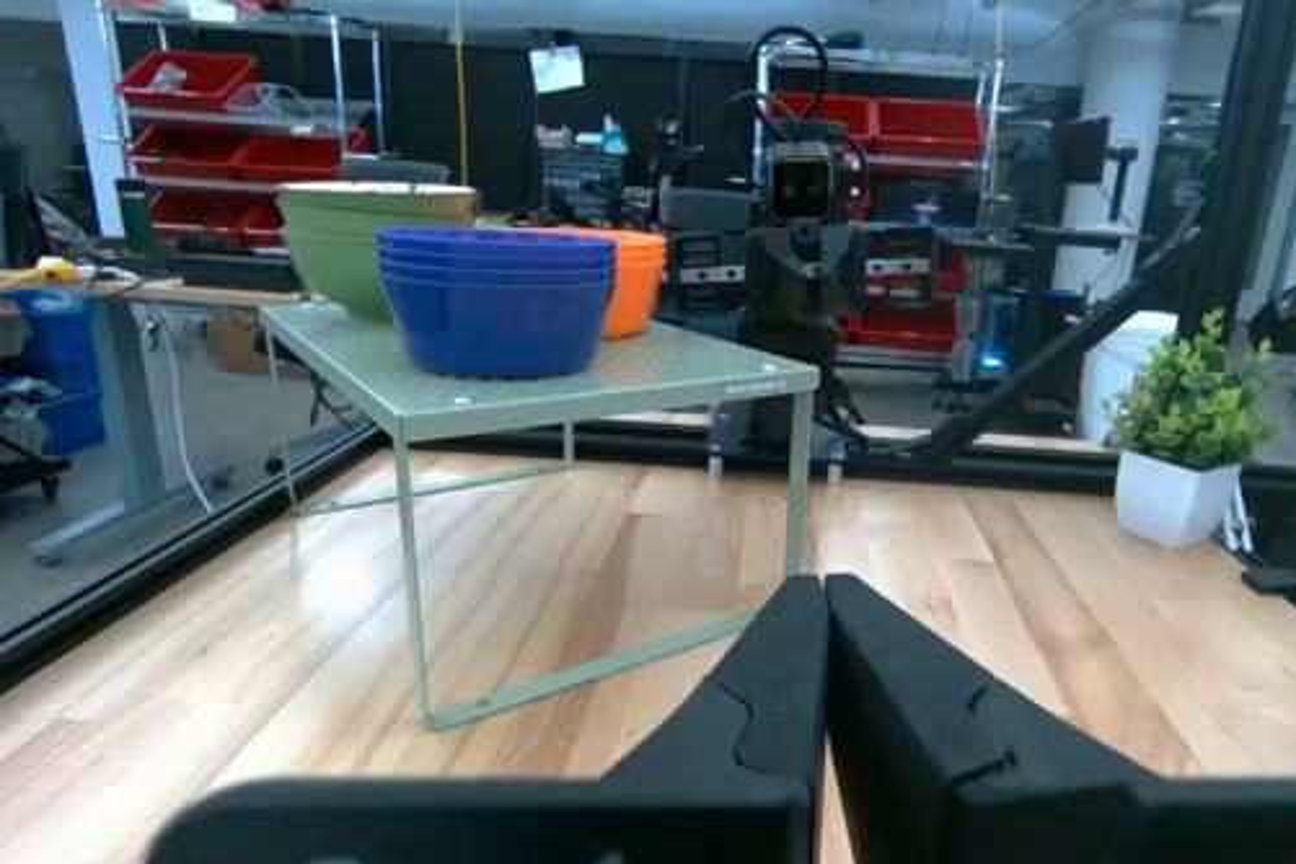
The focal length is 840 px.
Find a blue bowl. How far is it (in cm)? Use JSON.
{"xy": [482, 332], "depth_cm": 38.5}
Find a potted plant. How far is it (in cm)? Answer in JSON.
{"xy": [1191, 428], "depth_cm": 61.0}
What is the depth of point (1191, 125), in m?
3.761
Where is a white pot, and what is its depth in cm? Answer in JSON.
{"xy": [1173, 500], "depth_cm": 63.4}
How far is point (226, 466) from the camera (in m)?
2.944
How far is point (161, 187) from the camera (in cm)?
407.0
